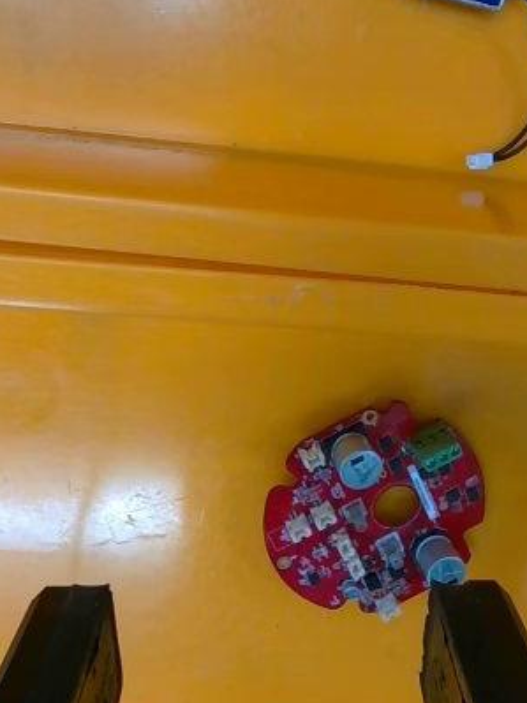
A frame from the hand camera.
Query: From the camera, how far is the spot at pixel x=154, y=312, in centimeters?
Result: 18.8 centimeters
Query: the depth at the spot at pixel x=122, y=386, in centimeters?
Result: 26.7 centimeters
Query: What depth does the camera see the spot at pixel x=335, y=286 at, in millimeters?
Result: 185 millimeters
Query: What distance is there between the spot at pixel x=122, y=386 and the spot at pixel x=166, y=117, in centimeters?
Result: 10.2 centimeters
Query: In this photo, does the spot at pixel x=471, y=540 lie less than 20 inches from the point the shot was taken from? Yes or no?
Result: yes
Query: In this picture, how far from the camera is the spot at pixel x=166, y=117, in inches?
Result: 8.9 inches
